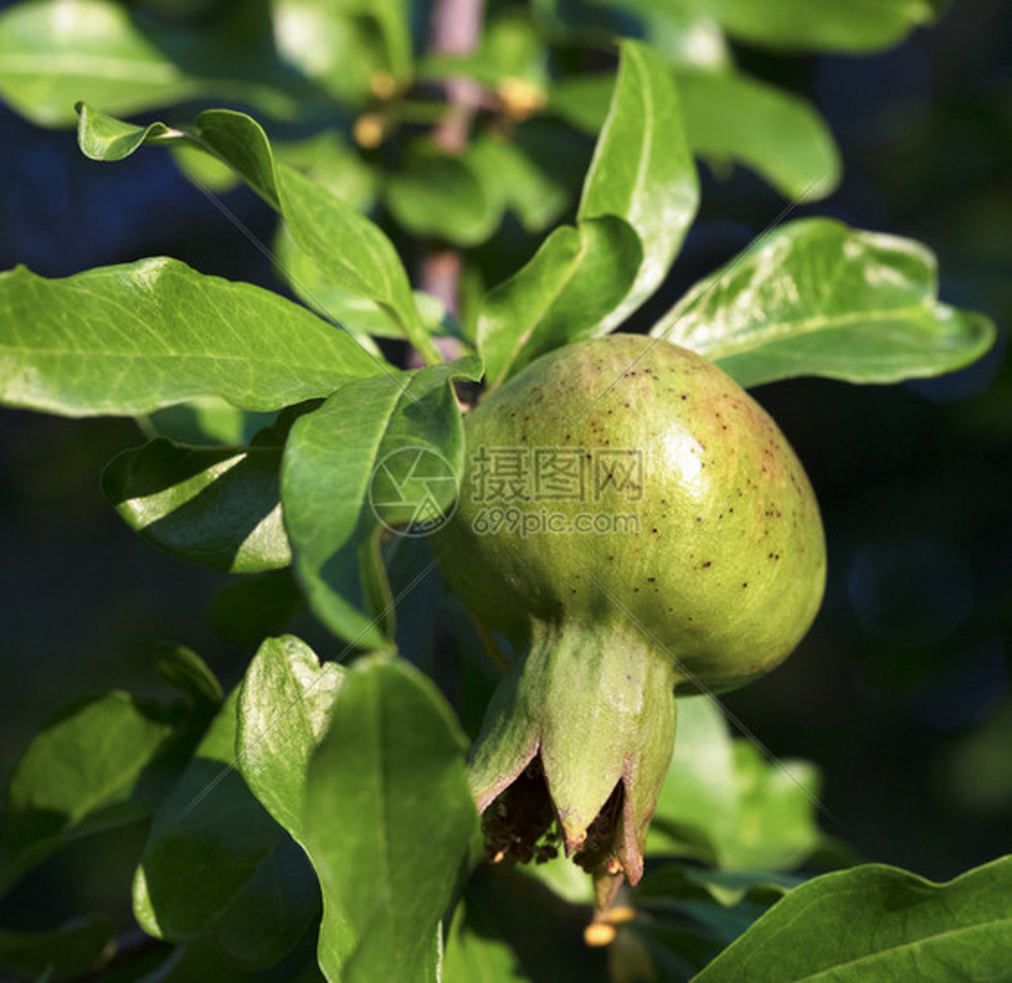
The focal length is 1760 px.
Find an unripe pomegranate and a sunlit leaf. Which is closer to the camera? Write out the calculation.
Unripe pomegranate: at (622, 578), depth ≈ 23.0 cm
Sunlit leaf: at (825, 308), depth ≈ 30.2 cm
Depths: 23.0 < 30.2
Closer: unripe pomegranate
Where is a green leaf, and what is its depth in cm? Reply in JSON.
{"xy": [305, 215], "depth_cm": 25.2}
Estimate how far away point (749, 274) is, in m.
0.297
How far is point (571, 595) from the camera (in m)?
0.233
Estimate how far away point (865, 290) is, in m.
0.307
